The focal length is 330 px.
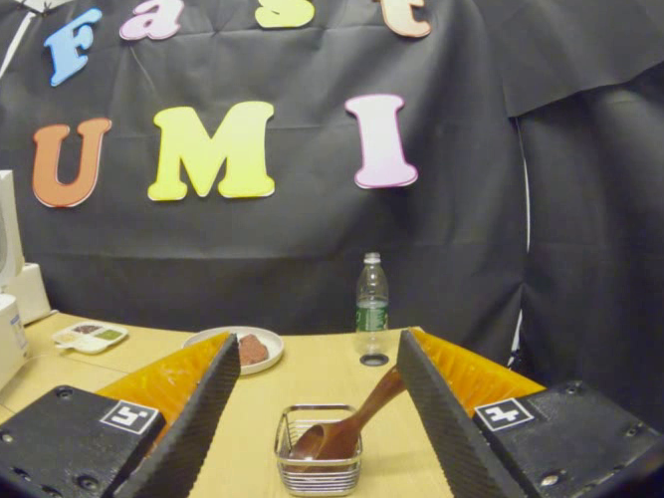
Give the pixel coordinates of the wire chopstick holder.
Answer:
(319, 469)

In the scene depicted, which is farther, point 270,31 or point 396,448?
point 270,31

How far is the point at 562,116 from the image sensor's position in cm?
62.7

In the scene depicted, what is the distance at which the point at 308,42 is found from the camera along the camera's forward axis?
0.759 m

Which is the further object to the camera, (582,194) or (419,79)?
(419,79)

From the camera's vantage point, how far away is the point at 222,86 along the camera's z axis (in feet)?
2.447

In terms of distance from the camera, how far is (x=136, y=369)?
47.2cm

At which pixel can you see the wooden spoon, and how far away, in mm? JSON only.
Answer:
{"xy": [351, 430], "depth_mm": 236}

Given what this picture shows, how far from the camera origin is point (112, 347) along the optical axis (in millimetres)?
539

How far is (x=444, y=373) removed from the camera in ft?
0.373

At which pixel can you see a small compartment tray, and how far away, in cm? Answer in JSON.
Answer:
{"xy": [90, 335], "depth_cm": 54.7}

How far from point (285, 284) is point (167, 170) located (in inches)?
18.19

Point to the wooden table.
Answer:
(232,494)

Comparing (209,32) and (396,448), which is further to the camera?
(209,32)

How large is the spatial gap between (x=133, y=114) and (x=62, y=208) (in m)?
0.387

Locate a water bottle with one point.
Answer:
(371, 305)

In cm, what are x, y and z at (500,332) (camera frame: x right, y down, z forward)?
(53.3, 31.3, 88.9)

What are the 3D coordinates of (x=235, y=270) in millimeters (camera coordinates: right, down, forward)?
(-243, 65, 786)

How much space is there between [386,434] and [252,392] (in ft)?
0.731

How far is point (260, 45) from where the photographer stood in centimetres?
74.1

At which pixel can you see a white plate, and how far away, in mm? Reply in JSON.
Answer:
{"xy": [275, 355], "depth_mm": 559}

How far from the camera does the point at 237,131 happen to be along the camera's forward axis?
76.6 centimetres

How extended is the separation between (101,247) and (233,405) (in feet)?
2.098
